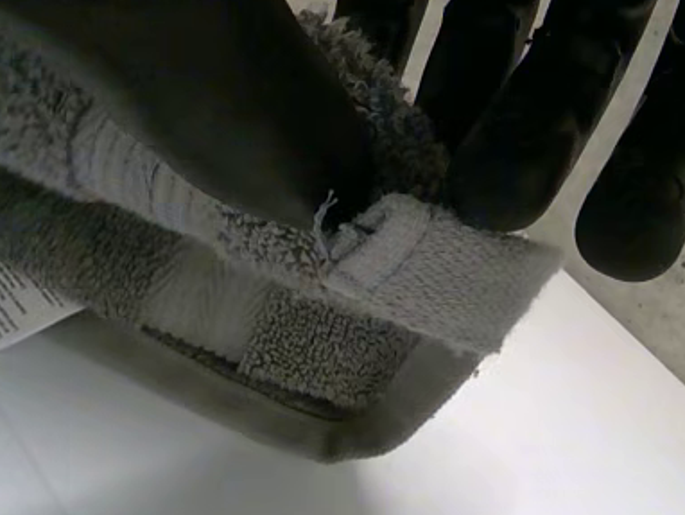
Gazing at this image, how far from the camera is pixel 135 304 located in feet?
0.799

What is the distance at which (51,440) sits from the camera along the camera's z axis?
205 mm

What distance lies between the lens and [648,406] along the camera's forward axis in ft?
1.624

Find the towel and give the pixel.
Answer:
[289,289]

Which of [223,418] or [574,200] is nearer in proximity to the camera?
[223,418]

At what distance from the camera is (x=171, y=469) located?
0.219 m

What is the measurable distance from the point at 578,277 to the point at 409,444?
1.307 feet

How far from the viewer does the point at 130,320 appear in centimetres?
24.7

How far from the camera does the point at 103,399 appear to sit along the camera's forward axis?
22.6 centimetres

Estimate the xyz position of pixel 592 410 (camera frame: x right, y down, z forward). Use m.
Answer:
(0.159, 0.097, 0.432)

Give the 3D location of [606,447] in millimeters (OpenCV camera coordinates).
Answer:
(157, 113, 402)

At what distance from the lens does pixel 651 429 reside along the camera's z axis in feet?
1.517

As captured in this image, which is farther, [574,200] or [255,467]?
[574,200]

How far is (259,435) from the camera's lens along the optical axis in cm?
25.0

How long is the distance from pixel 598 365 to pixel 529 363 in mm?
97

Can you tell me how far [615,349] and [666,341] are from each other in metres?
0.081

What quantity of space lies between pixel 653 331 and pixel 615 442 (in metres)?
0.230
